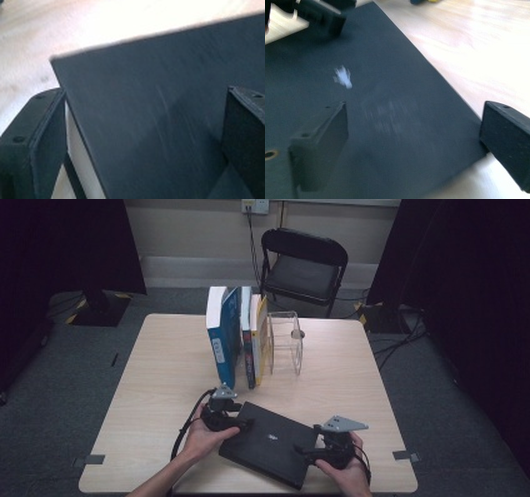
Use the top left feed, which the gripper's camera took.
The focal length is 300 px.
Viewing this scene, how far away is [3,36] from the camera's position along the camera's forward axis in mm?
153

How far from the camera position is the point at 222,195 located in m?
0.09

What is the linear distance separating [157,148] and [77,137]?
25 mm

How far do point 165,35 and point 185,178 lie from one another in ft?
0.21

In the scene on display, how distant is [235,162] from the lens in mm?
91

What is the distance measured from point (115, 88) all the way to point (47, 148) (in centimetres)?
3.4

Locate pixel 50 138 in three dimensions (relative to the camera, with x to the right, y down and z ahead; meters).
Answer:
(-0.022, 0.010, 0.080)

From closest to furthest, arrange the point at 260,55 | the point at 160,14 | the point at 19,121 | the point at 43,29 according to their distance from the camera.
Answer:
the point at 19,121
the point at 260,55
the point at 43,29
the point at 160,14

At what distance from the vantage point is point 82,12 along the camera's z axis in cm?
17.5

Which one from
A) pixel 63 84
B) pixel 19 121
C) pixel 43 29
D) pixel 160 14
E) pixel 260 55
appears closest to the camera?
pixel 19 121

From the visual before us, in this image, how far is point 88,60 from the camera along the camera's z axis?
106 millimetres

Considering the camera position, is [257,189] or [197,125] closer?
[257,189]

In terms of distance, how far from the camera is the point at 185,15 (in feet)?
0.65

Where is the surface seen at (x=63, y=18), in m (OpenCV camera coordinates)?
(-0.040, -0.046, 0.169)

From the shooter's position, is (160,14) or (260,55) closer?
(260,55)

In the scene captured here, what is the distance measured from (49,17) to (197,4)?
101 millimetres

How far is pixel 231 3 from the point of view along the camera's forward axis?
0.22m

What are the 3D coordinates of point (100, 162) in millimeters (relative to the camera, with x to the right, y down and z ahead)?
(-9, 18, 87)

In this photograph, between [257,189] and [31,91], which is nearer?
[257,189]

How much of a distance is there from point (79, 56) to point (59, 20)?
0.07m

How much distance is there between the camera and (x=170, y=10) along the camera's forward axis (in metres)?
0.20

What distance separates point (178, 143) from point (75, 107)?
0.112ft

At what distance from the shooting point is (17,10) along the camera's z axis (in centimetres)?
16.3
